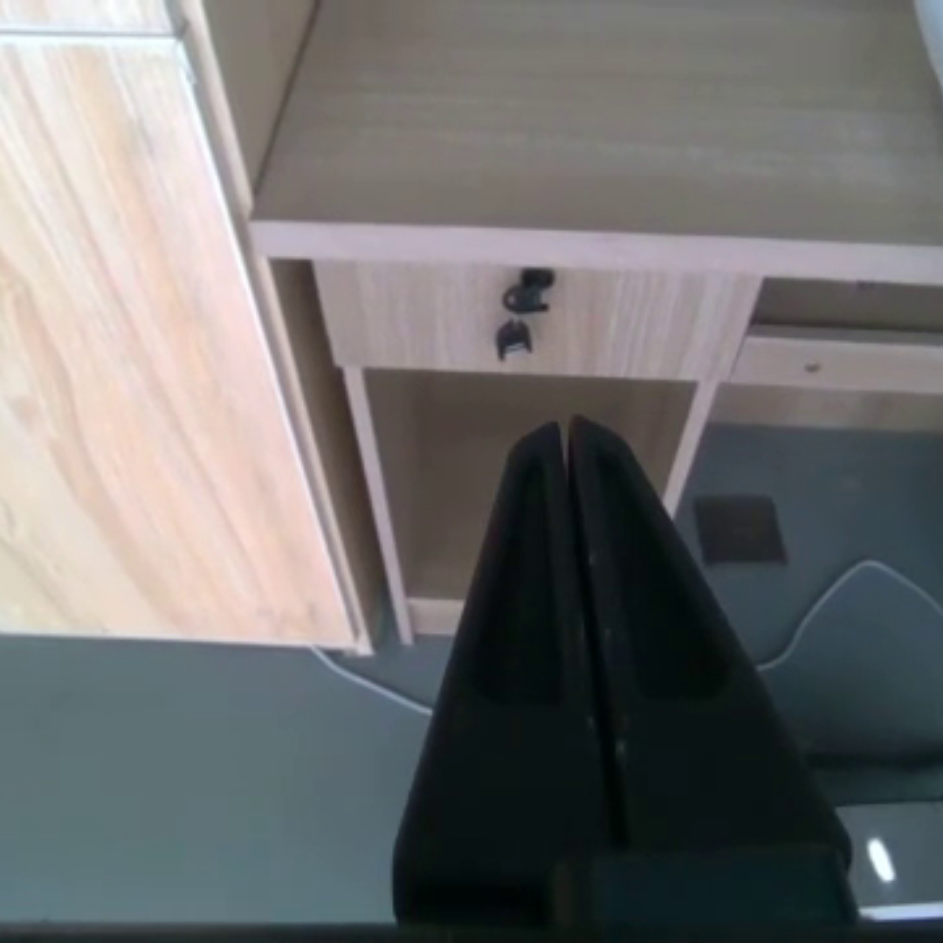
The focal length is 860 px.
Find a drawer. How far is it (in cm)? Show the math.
Pixel: (645, 326)
Opposite edges: (327, 313), (745, 328)
Apparent span = √((745 − 327)² + (328 − 313)²) = 418 px
True span ≈ 28.9 cm
Distance = focal length × true span / apparent span = 860 × 28.9 / 418 = 59.5 cm
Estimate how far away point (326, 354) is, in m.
0.682
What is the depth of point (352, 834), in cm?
100.8
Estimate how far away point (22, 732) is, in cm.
107.6
